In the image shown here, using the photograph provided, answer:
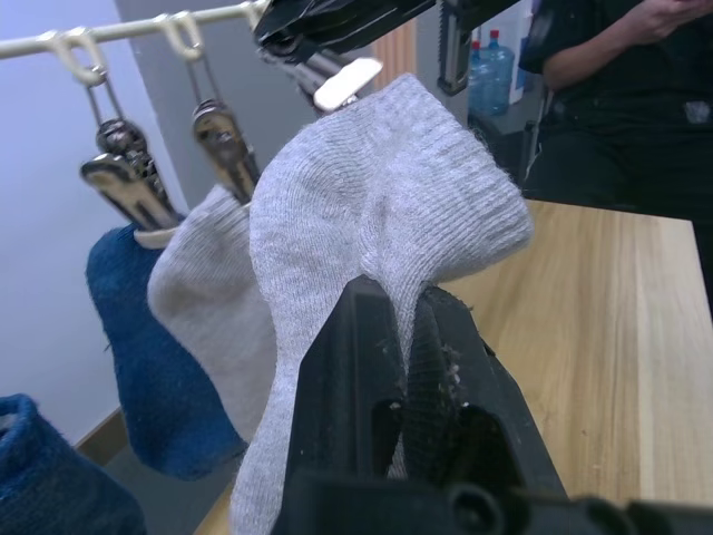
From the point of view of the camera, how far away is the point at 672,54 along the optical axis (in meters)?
0.827

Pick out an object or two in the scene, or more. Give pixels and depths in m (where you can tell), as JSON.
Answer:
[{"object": "metal clip", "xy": [347, 78]}, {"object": "light grey sock", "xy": [201, 279], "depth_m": 0.176}]

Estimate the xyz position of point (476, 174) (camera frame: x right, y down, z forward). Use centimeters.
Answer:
(2.6, -1.9, 9.1)

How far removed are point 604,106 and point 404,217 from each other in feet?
3.291

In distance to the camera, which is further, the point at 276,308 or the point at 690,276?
the point at 690,276

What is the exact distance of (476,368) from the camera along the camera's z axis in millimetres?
69

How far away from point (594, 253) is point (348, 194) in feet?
1.363

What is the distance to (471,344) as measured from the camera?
73 millimetres

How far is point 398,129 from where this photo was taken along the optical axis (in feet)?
0.365

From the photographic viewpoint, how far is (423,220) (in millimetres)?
89

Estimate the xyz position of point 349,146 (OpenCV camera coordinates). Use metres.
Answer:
(-0.001, -0.032, 0.116)

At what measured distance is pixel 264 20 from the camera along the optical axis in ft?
0.466

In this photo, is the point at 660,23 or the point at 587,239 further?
the point at 660,23

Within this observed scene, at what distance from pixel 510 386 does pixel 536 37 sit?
104.2cm

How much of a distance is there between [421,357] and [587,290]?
1.266 ft

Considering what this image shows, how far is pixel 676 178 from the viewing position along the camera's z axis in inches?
34.36

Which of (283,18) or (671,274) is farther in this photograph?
(671,274)

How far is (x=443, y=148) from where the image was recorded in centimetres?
9.9
